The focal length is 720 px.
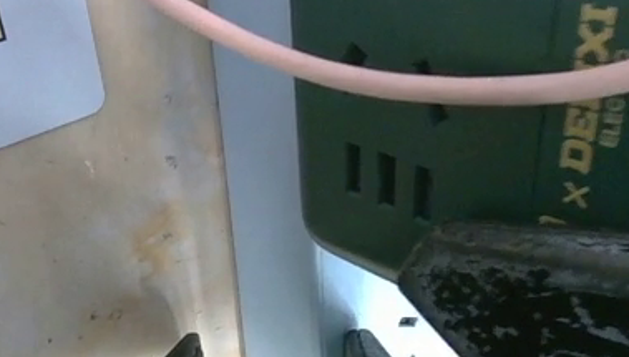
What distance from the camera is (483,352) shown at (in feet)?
0.290

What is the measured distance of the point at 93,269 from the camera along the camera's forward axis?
128 millimetres

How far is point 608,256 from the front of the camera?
7.4cm

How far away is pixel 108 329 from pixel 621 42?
102 mm

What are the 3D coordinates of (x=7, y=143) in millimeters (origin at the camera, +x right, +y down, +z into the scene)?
(-48, -5, 109)

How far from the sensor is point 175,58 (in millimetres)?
129

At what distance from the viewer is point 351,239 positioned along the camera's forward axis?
0.115 meters

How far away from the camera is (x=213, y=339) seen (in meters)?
0.157

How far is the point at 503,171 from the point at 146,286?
7.7 centimetres

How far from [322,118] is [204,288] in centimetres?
5.7

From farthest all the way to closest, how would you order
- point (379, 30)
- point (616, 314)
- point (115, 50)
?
1. point (115, 50)
2. point (379, 30)
3. point (616, 314)

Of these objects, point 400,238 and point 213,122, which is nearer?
point 400,238

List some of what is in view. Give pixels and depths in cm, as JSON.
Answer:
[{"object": "strip", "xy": [264, 186], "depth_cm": 13.7}, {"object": "cube", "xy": [521, 39], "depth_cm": 8.3}]

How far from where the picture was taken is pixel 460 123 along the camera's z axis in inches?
3.68

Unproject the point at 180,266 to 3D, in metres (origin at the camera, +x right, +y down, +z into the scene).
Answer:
(-0.028, 0.018, 0.144)

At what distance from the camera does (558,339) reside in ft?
0.264

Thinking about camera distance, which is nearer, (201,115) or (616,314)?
(616,314)

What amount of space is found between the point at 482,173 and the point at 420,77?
15mm
